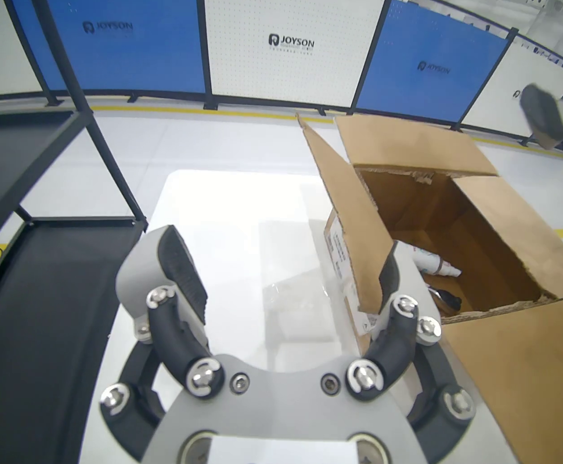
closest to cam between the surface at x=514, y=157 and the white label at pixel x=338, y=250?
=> the white label at pixel x=338, y=250
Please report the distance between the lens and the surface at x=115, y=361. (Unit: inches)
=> about 10.2 inches
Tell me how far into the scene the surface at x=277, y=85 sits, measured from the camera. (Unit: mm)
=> about 2127 millimeters
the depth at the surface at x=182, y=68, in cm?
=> about 190.1 centimeters
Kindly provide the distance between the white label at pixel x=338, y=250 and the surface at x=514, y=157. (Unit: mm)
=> about 3711 millimeters
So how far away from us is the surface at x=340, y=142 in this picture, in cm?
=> about 206.9 centimeters
